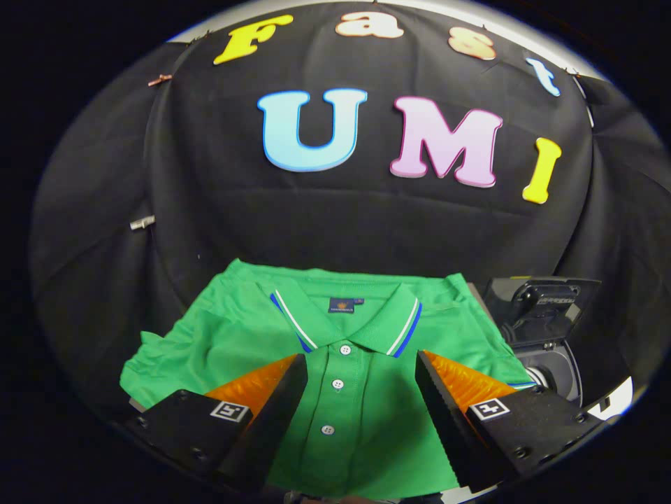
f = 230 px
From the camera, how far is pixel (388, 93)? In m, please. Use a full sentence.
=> Measured from the camera, pixel (388, 93) is 0.513 metres away.
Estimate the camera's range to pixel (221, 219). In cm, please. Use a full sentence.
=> The camera sees pixel (221, 219) at a depth of 77.6 centimetres.
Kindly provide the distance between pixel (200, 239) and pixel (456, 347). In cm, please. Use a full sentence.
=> The distance of pixel (200, 239) from pixel (456, 347) is about 95.2 centimetres.
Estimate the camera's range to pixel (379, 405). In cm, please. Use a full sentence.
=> Looking through the camera, pixel (379, 405) is about 12.8 centimetres away.
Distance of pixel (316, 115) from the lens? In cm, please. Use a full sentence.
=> The z-distance from the camera to pixel (316, 115) is 56.9 centimetres.
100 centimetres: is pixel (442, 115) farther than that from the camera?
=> No.
